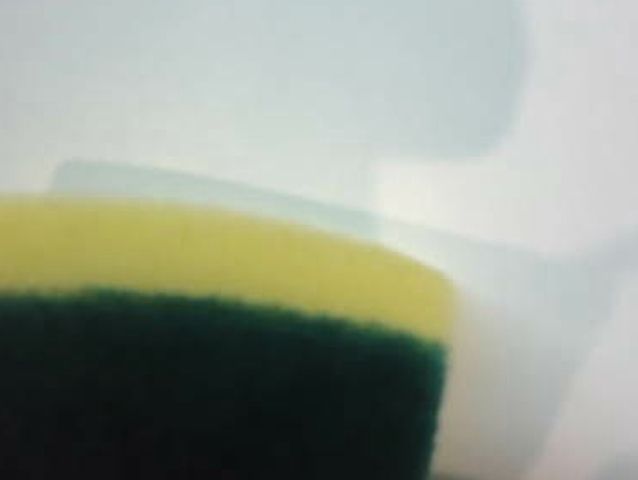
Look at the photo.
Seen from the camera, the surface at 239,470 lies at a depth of 3.1 inches.
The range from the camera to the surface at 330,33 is 3.4 inches.
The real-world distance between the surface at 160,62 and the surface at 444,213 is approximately 1.5 inches.
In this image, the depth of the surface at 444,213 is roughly 3.4 inches.
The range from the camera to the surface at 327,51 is 3.4 inches.
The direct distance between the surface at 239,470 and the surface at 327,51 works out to 1.8 inches.
